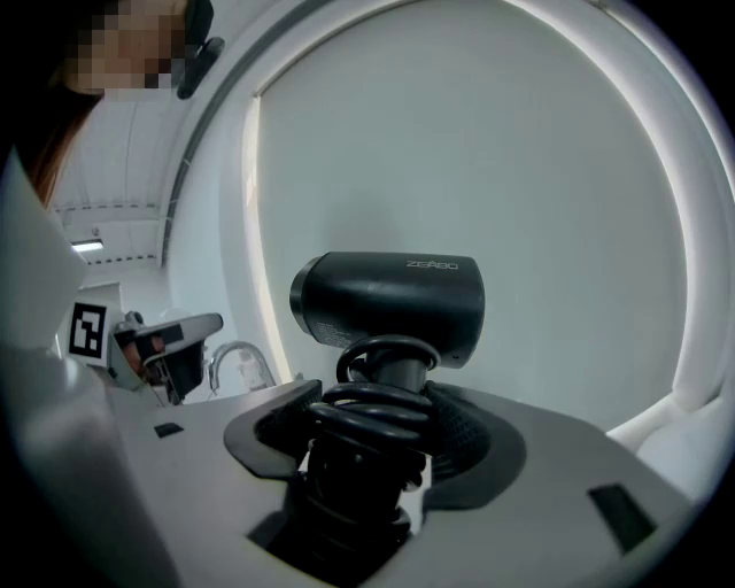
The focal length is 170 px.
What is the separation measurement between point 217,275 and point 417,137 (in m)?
0.835

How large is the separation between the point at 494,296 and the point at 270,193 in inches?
34.21

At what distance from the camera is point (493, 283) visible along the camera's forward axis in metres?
0.327

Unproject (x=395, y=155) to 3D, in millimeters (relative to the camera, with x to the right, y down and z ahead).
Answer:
(70, -364, 382)

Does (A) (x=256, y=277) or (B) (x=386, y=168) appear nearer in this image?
(B) (x=386, y=168)

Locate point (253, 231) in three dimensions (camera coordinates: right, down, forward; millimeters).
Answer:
(-520, -280, 670)

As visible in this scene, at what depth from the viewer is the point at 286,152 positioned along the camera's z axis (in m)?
0.563

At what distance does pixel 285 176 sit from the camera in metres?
0.573

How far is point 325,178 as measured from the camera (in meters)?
0.485

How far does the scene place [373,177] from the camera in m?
0.417

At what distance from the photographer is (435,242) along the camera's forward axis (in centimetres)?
37.1

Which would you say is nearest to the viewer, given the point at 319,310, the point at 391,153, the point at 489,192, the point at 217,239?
the point at 319,310

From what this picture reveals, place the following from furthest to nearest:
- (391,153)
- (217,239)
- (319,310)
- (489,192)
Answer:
(217,239), (391,153), (489,192), (319,310)

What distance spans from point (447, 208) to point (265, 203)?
2.363 feet

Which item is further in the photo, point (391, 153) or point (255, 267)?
point (255, 267)

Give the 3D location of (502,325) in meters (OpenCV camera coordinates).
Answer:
(0.296, 0.071, 0.326)

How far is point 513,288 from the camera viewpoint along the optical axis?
308 millimetres

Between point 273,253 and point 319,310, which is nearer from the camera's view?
point 319,310

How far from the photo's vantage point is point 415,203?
0.380 m

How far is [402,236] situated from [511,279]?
0.267m

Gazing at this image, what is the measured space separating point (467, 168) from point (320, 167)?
1.460ft

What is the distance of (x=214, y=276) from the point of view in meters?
0.569

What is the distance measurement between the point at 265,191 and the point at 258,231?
0.184 meters
